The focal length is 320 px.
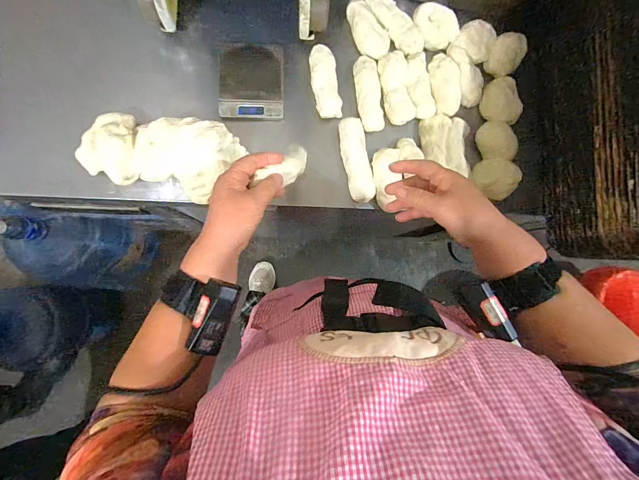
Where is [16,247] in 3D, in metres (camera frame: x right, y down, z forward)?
(-0.855, 0.021, 0.892)

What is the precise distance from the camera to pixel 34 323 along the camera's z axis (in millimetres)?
951

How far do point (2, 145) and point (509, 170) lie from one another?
2.763ft

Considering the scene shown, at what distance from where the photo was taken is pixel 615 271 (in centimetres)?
115.3

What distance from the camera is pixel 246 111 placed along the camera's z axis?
52.6 centimetres

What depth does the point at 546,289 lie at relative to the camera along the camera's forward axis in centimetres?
31.6

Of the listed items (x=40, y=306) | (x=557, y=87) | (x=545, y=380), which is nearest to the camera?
(x=545, y=380)

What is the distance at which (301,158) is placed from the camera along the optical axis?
0.42 metres

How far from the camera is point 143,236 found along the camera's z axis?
3.768ft

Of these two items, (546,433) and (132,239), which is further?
(132,239)

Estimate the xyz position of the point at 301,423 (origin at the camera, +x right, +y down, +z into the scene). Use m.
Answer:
(-0.012, 0.119, 0.206)

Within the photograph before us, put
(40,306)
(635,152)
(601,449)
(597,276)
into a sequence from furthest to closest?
(597,276) → (40,306) → (635,152) → (601,449)

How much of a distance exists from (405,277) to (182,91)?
3.440 ft

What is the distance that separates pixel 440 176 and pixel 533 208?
32.8cm

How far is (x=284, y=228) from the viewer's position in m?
1.33

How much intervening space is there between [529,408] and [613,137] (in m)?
0.42

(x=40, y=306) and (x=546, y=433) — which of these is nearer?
(x=546, y=433)

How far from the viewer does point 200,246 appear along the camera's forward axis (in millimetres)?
334

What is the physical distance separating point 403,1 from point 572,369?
63.8 cm

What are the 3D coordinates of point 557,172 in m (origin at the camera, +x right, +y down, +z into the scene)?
(0.393, -0.111, 0.521)

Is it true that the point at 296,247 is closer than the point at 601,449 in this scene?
No

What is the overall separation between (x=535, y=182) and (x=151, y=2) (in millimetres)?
693

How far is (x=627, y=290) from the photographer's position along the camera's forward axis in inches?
46.11
